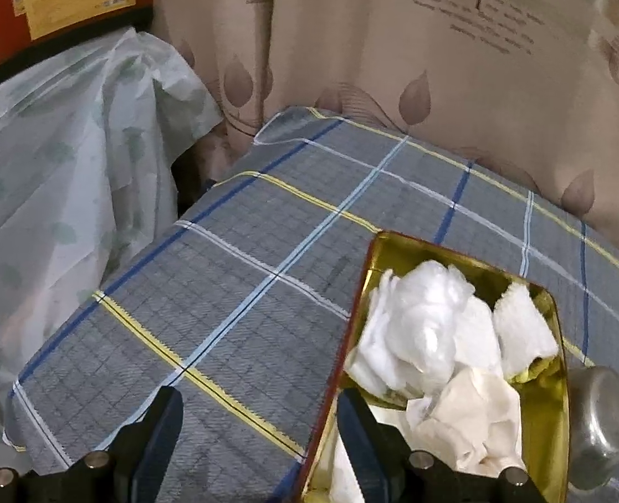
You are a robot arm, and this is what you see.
Input: Which object lies further away from the lens, the plaid cloth at pixel column 243, row 274 or the cream cloth at pixel column 475, row 418?
Output: The plaid cloth is more distant.
Input: Quick one: depth of the point at column 155, row 460? Report lengths in mm.
Output: That's 73 mm.
Input: Say which is more distant from the camera: the point at column 513, row 220 or the point at column 318, row 233.
Output: Looks like the point at column 513, row 220.
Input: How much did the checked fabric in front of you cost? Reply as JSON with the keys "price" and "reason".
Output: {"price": null, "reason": "The price can't be told from the photo."}
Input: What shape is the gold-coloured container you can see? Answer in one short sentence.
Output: It is rectangular with rounded corners.
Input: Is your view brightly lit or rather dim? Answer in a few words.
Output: Rather dim, indoor lighting.
